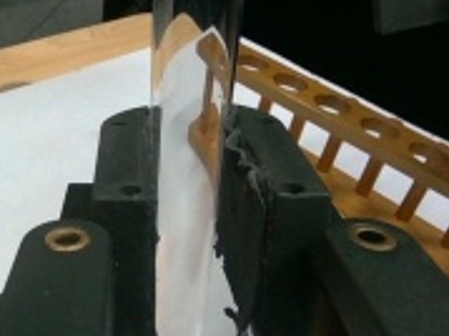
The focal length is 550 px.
Query: Tell me: the tube at <194, 146> or the wooden rack at <409, 164>, which is nearer the camera?
Result: The tube.
Query: Please tell me the depth of the spot at pixel <277, 146> as seen from the camera. (in m)
Result: 0.089 m.
Query: Please compare the spot at pixel <91, 224> and the spot at pixel <106, 61> and say which is nearer to the camera.
Result: The spot at pixel <91, 224>.
Query: Distance from the tube at <194, 146> to the wooden rack at <409, 164> (m)?
Result: 0.249 m.
Query: Depth to the spot at pixel <121, 199>, please. (in m)
Result: 0.075 m.
